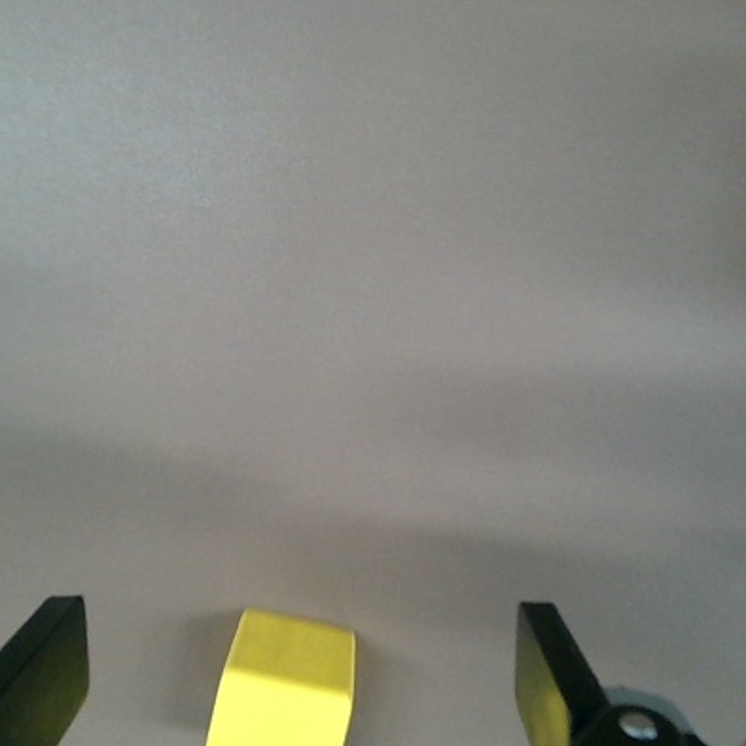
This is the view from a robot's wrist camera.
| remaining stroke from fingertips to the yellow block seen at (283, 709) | 9.5 cm. |
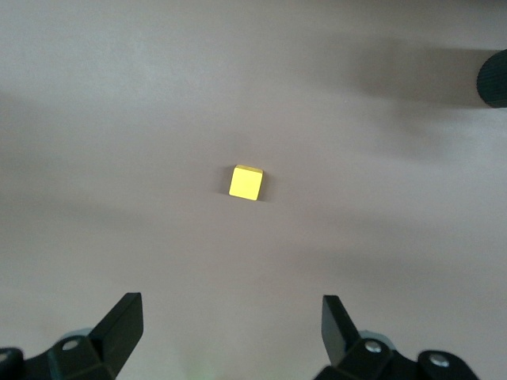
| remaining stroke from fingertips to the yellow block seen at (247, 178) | 36.8 cm. |
